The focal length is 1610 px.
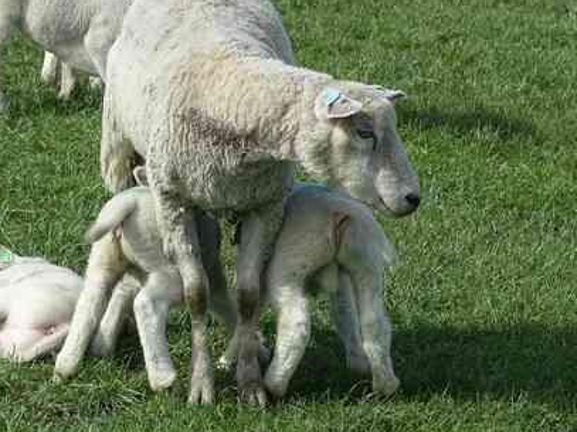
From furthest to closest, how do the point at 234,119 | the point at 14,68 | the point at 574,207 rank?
the point at 14,68 > the point at 574,207 > the point at 234,119

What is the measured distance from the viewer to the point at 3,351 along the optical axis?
6163 millimetres

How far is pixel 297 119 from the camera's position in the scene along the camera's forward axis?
5439 mm

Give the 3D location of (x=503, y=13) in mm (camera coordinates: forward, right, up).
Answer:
(12901, 1728, 1627)

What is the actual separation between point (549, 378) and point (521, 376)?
0.12m

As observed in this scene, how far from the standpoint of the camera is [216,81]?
226 inches

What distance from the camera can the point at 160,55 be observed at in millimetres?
6080

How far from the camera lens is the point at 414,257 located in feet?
24.8

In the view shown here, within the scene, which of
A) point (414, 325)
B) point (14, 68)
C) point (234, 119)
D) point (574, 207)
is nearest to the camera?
point (234, 119)

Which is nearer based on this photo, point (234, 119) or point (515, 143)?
point (234, 119)

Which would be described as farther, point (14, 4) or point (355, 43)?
point (355, 43)

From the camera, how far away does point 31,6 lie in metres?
8.96

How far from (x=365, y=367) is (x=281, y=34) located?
138 cm

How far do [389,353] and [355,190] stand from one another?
2.66 feet

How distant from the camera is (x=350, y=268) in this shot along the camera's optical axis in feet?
19.5

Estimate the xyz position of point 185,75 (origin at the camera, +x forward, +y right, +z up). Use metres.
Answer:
(5.85, -0.38, 0.51)

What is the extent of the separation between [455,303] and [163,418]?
1860 mm

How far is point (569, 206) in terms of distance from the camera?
862cm

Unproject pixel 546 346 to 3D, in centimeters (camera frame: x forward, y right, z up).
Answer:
(670, 107, -54)

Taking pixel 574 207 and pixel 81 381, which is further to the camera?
pixel 574 207

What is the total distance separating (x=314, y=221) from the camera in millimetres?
5934

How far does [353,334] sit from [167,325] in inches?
33.9

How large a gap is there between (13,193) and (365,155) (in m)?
3.09
